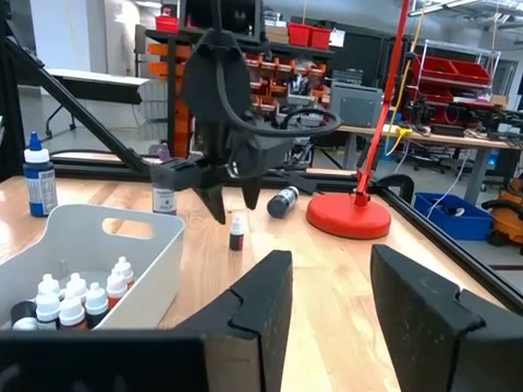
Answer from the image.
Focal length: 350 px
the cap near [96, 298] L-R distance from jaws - Left 180 mm.
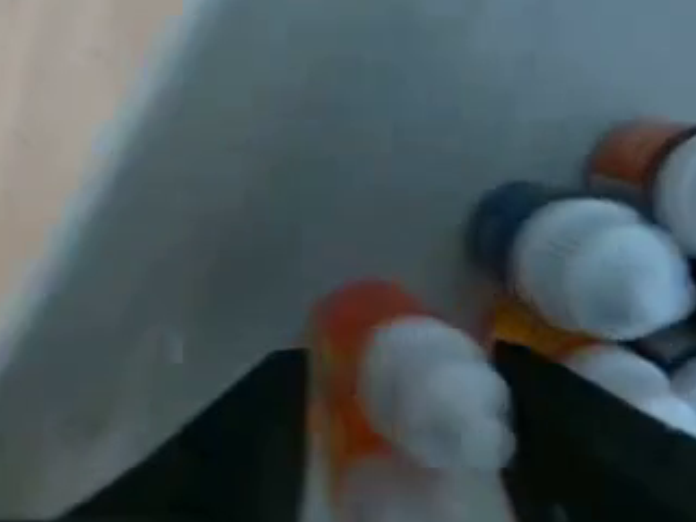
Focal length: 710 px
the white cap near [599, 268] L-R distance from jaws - Right 26 mm.
